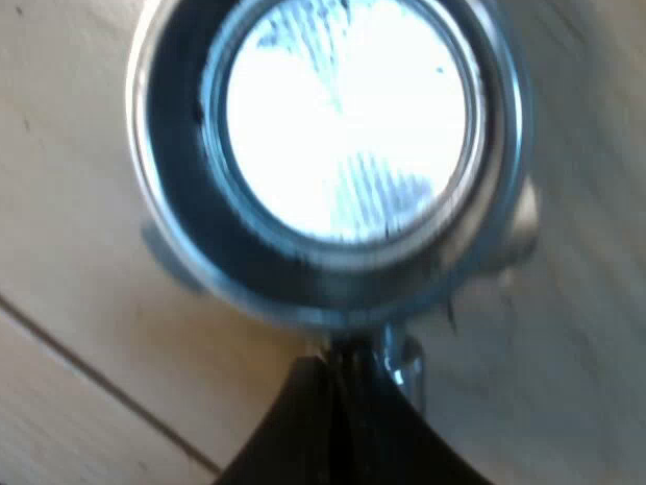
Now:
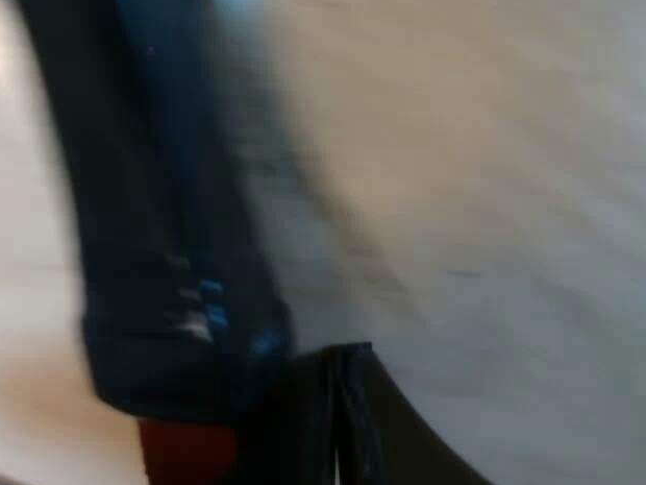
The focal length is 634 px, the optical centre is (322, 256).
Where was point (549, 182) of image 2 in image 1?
[609, 249]
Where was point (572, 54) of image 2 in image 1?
out of view
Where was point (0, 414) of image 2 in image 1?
[122, 302]
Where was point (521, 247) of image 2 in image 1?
[570, 292]
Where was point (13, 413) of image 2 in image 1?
[132, 304]
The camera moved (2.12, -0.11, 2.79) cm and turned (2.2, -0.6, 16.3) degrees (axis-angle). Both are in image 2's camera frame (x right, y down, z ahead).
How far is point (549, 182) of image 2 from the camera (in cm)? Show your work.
Same point in image 1: (609, 249)
Lens distortion: small
Corrected for the turn = (609, 249) rotated by (-2.2, 0.6, -16.3) degrees = (606, 192)
Parallax in x = 606 − 549 = 57 px
Pixels from centre = 606 − 322 = 284 px
Depth = (focal length × move right − pixels from centre × move ahead) / parallax = (634 × 2.12 − 284 × 2.79) / 57 = (1344.08 − 792.36) / 57 = 551.72 / 57 = 9.7 cm
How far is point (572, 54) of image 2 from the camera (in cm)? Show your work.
Same point in image 1: out of view, so can't triangulate
Depth by eye ≈ 9.3 cm
